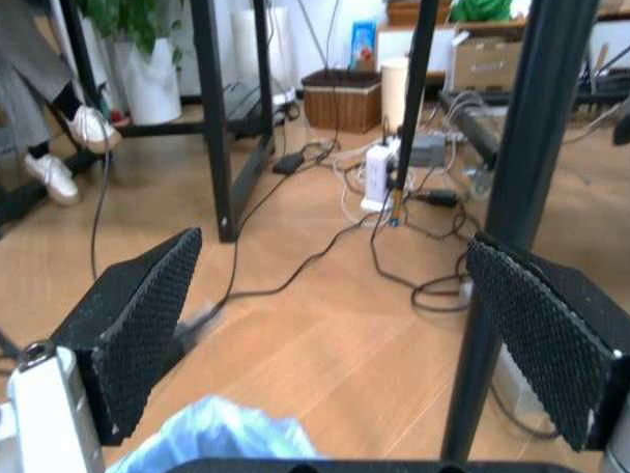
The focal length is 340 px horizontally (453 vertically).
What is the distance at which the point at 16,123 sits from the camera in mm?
1166

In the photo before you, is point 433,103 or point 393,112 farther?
point 433,103

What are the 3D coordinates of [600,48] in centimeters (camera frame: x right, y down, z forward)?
(172.0, -84.9, 203.8)

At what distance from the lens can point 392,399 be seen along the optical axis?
623 millimetres

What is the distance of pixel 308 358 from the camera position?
703mm

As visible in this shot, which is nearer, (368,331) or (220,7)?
(368,331)

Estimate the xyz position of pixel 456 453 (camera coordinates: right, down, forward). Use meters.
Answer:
(0.164, 0.188, 0.388)

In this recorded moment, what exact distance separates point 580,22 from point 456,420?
30.1cm

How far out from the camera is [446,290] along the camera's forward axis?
83.7 centimetres

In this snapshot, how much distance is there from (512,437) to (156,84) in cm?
231.1

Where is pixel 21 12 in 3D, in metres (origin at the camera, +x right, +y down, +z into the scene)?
(-0.982, -0.559, 1.092)

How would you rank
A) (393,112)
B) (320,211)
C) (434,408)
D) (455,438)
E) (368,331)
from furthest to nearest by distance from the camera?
(393,112) > (320,211) > (368,331) > (434,408) > (455,438)

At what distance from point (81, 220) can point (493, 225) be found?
54.66 inches

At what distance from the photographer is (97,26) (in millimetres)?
1918

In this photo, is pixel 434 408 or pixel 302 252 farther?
pixel 302 252

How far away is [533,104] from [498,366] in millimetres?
475

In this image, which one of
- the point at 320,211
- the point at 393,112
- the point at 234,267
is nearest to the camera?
the point at 234,267

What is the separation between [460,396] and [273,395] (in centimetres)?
37.7

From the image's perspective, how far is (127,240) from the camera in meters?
1.101

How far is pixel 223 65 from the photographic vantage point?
2.509 m

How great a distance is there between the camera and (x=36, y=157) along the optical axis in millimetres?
1253

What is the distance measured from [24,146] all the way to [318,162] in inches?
44.94

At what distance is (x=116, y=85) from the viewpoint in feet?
7.325
